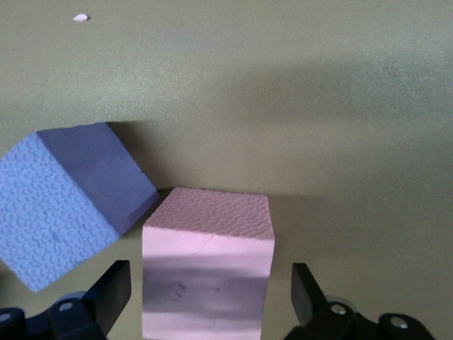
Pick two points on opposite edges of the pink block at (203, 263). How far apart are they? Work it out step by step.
Actual span ≈ 5.9 cm
Edge pixels: (143, 263), (271, 264)
Apparent span = sqrt((271 - 143)^2 + (264 - 263)^2) = 128 px
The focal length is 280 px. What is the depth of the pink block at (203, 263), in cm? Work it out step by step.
Depth = focal length * actual span / apparent span = 280 * 5.9 / 128 = 12.9 cm
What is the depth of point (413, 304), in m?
0.189
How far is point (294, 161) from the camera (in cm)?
16.8
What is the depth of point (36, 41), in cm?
16.1
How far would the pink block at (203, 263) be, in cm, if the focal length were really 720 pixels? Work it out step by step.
Depth = focal length * actual span / apparent span = 720 * 5.9 / 128 = 33.2 cm
